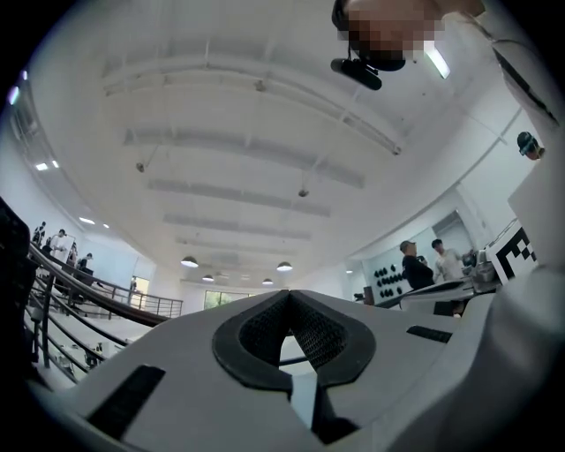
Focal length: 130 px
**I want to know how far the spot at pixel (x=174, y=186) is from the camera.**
About 272.1 cm

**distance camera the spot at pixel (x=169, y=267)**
About 458.7 cm

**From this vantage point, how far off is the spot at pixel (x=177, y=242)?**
About 409.6 cm

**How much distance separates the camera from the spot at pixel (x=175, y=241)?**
About 406.4 cm

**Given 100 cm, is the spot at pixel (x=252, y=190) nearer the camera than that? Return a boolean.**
False

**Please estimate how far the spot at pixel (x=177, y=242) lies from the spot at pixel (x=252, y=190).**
About 363.8 cm

